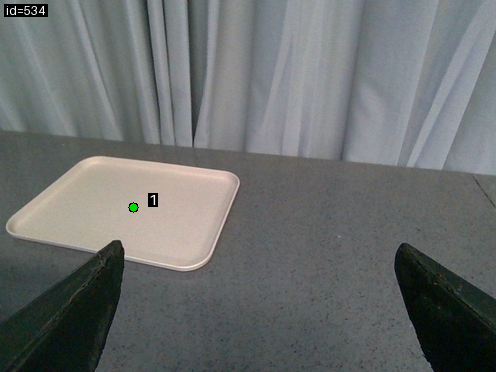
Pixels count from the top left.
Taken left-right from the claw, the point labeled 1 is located 16.7 centimetres left.
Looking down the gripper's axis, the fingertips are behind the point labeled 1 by 34.9 centimetres.
